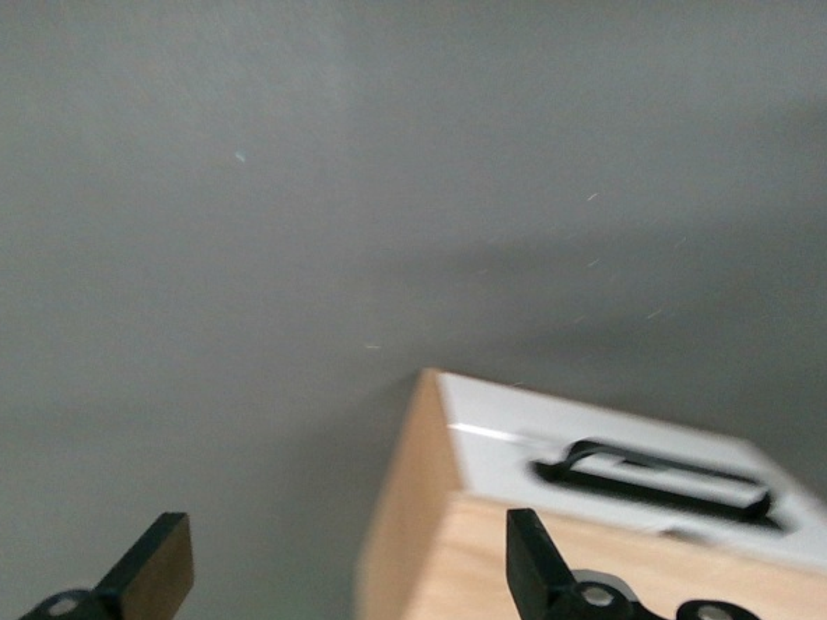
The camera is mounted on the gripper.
I want to know how far the box at (415, 560) is from the camera. In centimeters, please. Reply in plain English. I'd say 37.9cm.
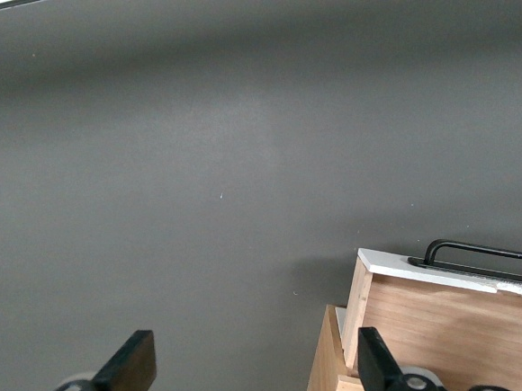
I want to know how far the drawer at (457, 310) is from the camera. In centimeters, please. Reply in plain English. I'd say 45.0cm.
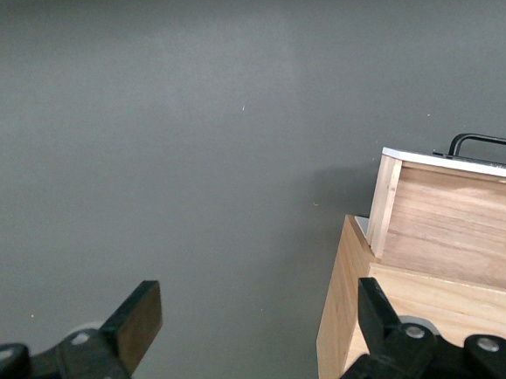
I want to know how far the handle at (498, 142) is from the camera. In centimeters, please. Reply in plain English. I'd say 42.0cm.
